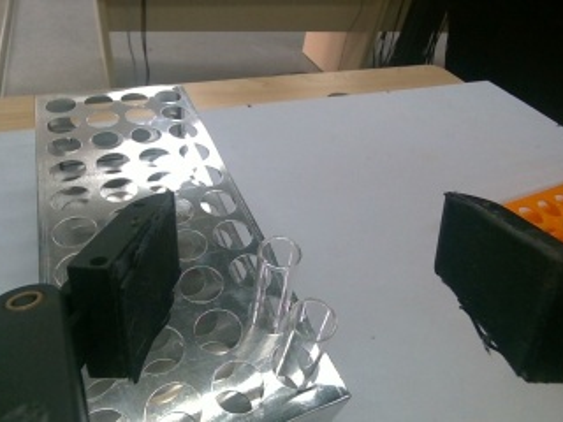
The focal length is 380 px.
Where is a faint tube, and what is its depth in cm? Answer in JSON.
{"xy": [289, 359], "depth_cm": 14.9}
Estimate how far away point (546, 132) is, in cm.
48.0
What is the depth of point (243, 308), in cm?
16.1
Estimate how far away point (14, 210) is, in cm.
27.5
